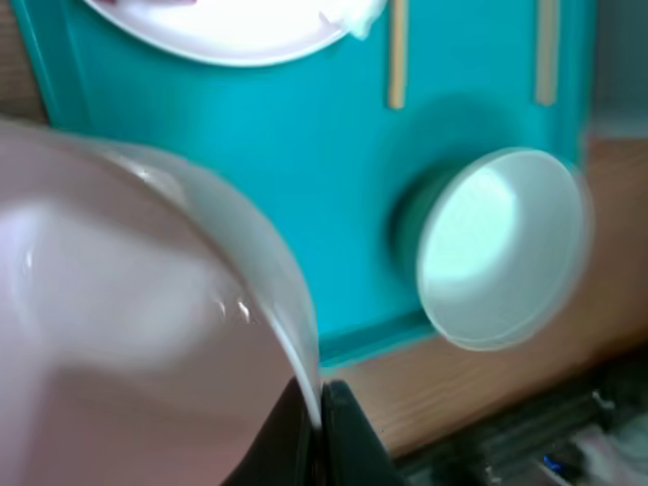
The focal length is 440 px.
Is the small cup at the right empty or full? It looks empty
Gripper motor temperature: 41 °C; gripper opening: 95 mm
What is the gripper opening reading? The gripper opening reads 95 mm.
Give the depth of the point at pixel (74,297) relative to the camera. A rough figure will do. Approx. 14 cm
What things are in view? Teal tray, white plate, two sticks, small cup, large pale bowl-like object, black gripper tips
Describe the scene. A teal tray sits on a brown wooden surface, with part of a white plate, two light brown sticks and a small pale cup on or over it. A large, shiny, pale bowl-like object fills the left side, with its rim at the dark gripper tips. Some dark, cluttered items are blurry in the bottom right corner.
